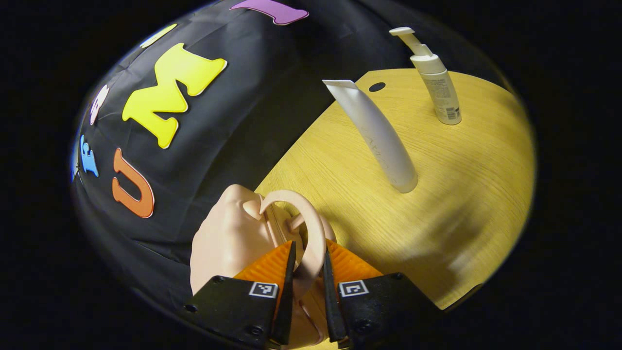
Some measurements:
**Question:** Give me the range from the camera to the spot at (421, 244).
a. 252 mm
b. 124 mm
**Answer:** b

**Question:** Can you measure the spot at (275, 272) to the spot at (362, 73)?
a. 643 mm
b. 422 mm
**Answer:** a

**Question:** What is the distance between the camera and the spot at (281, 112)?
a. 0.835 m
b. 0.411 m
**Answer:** b

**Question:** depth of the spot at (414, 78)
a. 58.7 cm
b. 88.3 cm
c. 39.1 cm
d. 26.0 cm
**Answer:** d

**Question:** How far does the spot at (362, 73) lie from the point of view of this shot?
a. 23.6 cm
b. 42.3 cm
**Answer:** b

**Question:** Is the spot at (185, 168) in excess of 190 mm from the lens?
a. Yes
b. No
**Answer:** a

